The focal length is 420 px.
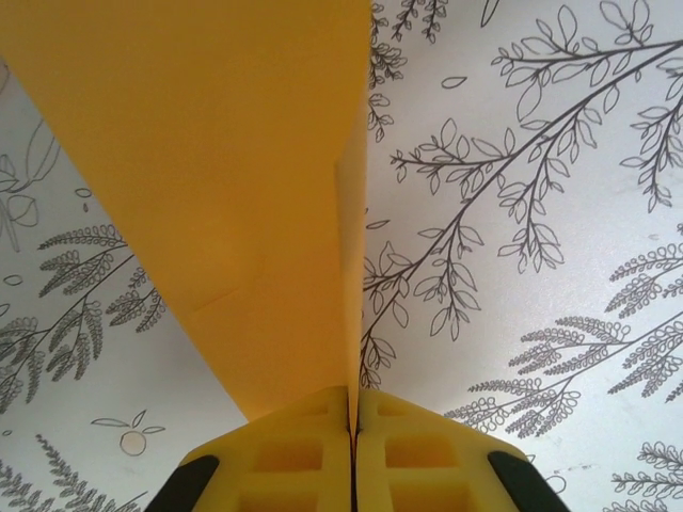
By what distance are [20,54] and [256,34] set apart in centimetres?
6.2

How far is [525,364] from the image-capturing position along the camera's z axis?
0.348 ft

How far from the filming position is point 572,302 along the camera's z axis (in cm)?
10.2

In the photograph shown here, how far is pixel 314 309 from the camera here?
0.11 m

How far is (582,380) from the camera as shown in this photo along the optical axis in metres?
0.10

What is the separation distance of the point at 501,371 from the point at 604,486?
43 millimetres

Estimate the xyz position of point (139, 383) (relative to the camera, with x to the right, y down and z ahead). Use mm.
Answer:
(-59, 36, 119)

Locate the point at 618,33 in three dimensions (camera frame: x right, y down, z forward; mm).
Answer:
(61, -49, 91)

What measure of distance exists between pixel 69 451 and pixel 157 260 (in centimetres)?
6.9

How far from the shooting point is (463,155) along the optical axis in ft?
0.33

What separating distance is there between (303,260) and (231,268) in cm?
1.9

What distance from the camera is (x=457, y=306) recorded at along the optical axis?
0.10 meters

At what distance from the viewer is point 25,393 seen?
0.12m

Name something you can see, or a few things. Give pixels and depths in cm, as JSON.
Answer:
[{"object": "folded orange paper", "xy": [215, 192], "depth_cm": 10.5}, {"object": "floral-clothed worktop", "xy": [534, 267], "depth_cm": 10.2}]

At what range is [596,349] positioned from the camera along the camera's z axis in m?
0.10
